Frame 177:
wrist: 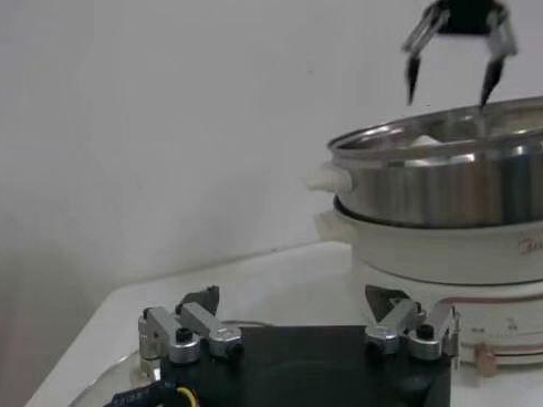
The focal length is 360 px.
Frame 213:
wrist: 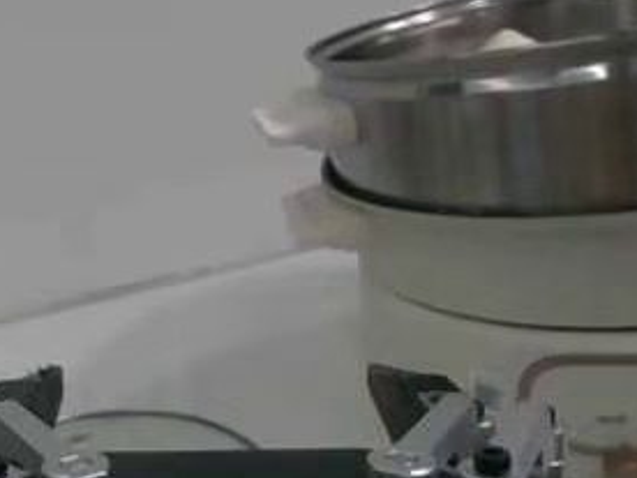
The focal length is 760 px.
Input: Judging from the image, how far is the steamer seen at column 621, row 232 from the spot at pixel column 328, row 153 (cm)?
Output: 16.2
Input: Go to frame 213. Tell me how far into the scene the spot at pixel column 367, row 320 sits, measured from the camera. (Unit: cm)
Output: 45.5
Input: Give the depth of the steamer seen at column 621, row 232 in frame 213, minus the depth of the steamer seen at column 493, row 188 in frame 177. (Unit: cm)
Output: 5.4
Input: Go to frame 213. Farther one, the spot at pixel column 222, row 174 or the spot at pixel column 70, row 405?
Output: spot at pixel column 222, row 174
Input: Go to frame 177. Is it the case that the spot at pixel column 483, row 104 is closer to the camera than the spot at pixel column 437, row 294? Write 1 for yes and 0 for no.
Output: 0
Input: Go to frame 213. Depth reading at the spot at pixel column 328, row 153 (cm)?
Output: 43.9
